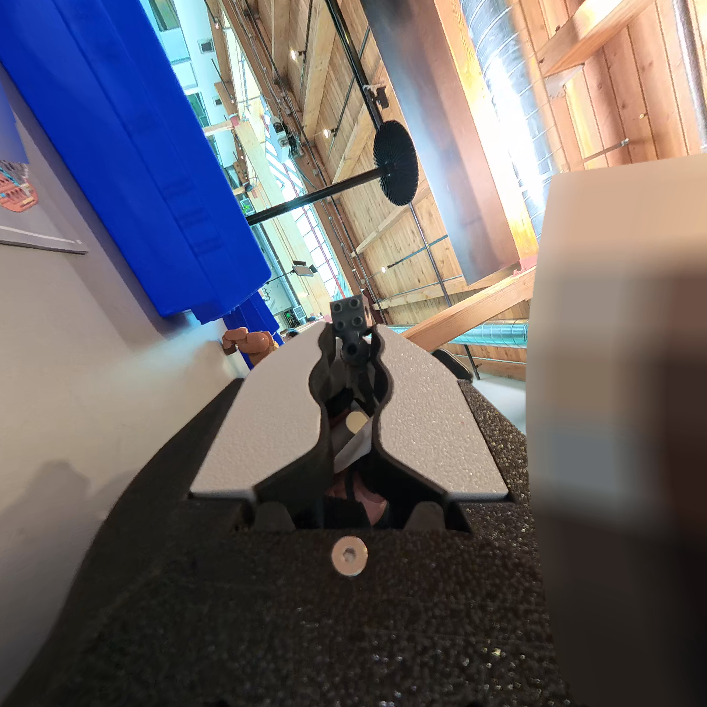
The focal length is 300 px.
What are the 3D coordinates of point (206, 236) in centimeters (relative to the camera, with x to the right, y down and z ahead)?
(-12.4, -9.8, 25.0)

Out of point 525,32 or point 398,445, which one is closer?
point 398,445

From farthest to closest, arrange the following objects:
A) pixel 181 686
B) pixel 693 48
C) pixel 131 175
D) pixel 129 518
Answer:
pixel 693 48
pixel 131 175
pixel 129 518
pixel 181 686

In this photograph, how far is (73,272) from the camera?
16.0cm

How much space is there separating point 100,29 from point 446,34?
2.836 metres

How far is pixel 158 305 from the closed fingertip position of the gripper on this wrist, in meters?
0.203

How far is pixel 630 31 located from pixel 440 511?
2942mm

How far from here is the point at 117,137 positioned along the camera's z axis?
0.223m

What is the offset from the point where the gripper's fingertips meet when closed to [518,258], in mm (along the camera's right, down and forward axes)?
(1314, -746, 2216)

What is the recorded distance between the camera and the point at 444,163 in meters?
2.180

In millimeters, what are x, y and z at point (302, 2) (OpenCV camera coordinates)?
(-745, -5085, 4301)

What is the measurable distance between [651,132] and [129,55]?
9.036 ft

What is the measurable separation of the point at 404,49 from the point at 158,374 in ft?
9.573

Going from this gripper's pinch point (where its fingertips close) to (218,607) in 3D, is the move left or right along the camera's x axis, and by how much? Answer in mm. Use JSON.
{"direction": "left", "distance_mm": 19}

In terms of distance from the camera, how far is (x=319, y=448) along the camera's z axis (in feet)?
0.233

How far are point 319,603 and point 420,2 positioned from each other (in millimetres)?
3286

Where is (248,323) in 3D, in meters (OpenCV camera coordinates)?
(-0.296, -0.083, 0.831)

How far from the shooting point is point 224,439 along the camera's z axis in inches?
2.87

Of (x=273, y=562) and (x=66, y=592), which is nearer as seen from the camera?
(x=273, y=562)

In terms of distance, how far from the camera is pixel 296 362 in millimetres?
100

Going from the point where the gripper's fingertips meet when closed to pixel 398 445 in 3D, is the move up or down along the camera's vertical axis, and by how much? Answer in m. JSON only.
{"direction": "down", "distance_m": 0.034}

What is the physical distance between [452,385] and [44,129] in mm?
329

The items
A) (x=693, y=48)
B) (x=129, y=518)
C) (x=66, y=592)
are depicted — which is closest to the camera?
(x=129, y=518)

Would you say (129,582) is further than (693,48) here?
No

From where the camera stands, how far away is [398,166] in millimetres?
1566

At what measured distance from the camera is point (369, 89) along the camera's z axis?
3.342 metres

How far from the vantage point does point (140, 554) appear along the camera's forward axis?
0.171 feet
